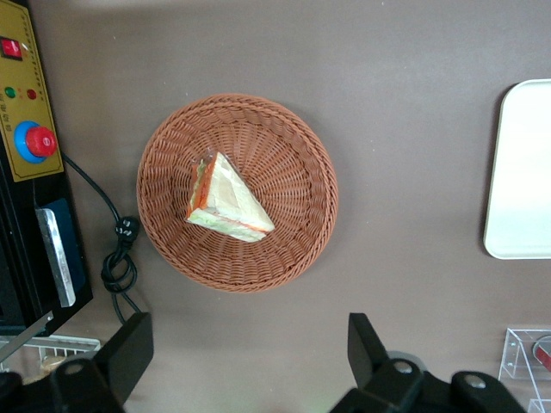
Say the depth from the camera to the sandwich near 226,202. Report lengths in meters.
0.432 m
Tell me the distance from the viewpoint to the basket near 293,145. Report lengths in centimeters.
49.0 cm
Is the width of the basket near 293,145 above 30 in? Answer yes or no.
No
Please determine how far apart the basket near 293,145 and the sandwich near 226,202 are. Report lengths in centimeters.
13.5 cm
